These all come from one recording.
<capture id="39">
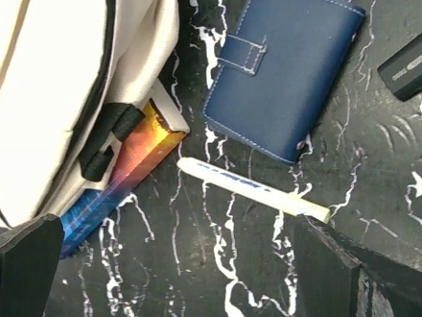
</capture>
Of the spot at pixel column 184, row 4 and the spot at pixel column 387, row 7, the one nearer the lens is the spot at pixel column 387, row 7.
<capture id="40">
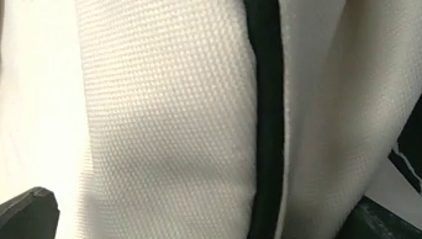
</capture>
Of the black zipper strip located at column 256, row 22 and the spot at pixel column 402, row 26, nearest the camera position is the black zipper strip located at column 256, row 22.
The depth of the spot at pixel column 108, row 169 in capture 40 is 111 mm.
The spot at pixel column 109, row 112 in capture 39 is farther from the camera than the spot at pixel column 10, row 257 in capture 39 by 188 mm.
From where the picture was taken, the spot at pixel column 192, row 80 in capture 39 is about 333 mm away.
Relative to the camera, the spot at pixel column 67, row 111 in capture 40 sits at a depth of 179 mm.
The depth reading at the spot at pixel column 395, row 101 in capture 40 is 119 mm.
